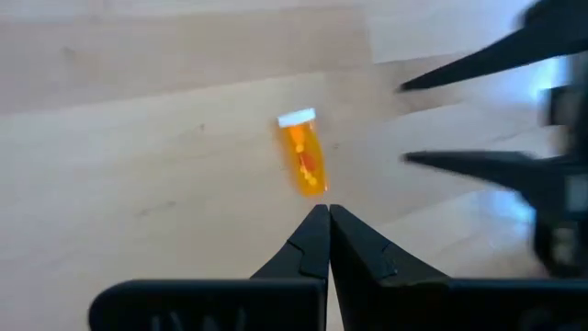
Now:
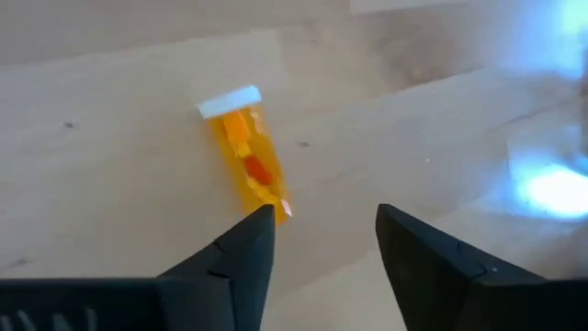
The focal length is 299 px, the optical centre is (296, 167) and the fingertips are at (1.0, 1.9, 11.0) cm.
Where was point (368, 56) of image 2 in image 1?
[383, 91]
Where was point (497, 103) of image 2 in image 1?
[477, 126]
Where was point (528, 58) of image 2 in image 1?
[505, 94]
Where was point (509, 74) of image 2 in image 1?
[488, 105]
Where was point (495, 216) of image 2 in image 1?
[470, 212]
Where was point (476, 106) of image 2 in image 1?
[461, 128]
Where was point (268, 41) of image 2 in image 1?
[318, 80]
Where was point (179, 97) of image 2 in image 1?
[265, 113]
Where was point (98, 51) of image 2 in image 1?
[220, 85]
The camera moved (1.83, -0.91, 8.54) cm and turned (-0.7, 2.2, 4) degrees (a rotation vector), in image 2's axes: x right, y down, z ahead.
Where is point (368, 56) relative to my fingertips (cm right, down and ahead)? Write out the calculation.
Same point in image 1: (383, 91)
Lens distortion: small
With the camera's turn undone = (383, 91) rotated by (0.7, -2.2, -4) degrees = (365, 82)
Disparity in y = 82 - 56 = 26 px
Pixels from centre = 82 - 167 = -85 px
Depth = (focal length * move down - pixels from centre * move ahead) / disparity = (299 * (-0.91) - (-85) * 8.54) / 26 = (-272.09 - (-725.9)) / 26 = 453.81 / 26 = 17.5 cm
Right of the camera = (x - centre x) * depth / focal length = (368 - 296) * 17.5 / 299 = 4.2 cm
Down from the camera = (y - centre y) * depth / focal length = (56 - 167) * 17.5 / 299 = -6.5 cm
Offset = (right, down, depth) - fingertips = (4.2, -6.5, 17.5) - (1.0, 1.9, 11.0) = (3.2, -8.4, 6.5) cm
Between the fingers? no
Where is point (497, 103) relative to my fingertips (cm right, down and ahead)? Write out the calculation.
Same point in image 1: (477, 126)
Lens distortion: small
With the camera's turn undone = (477, 126) rotated by (0.7, -2.2, -4) degrees = (459, 111)
Disparity in x = 459 - 497 = -38 px
Pixels from centre = 459 - 296 = 163 px
Depth = (focal length * move right - pixels from centre * move ahead) / disparity = (299 * 1.83 - 163 * 8.54) / (-38) = (547.17 - 1392.02) / (-38) = -844.85 / (-38) = 22.2 cm
Right of the camera: about 15.1 cm
Down from the camera: about -4.8 cm
Offset = (right, down, depth) - fingertips = (15.1, -4.8, 22.2) - (1.0, 1.9, 11.0) = (14.1, -6.7, 11.2) cm
Between the fingers? no
